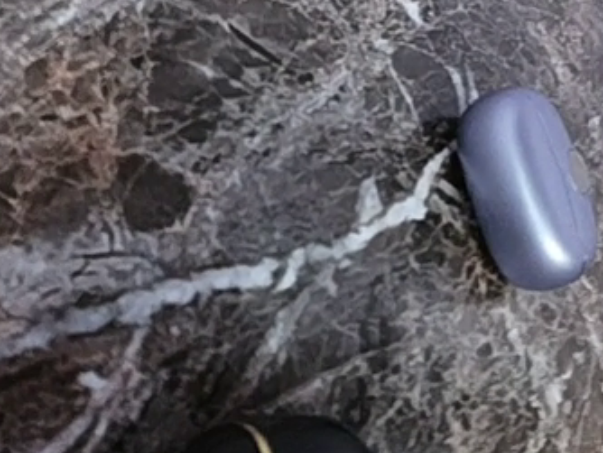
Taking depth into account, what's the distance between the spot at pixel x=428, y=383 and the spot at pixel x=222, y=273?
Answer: 0.065 m
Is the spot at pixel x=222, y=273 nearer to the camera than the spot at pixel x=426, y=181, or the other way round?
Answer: the spot at pixel x=222, y=273
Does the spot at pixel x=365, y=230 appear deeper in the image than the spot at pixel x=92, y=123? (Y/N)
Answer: Y
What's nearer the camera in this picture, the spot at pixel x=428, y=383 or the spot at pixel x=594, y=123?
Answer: the spot at pixel x=428, y=383
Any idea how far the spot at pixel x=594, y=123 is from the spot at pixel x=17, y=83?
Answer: 0.239 m
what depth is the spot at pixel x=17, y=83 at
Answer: 0.110 m
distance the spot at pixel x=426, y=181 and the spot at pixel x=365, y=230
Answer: 0.031 m
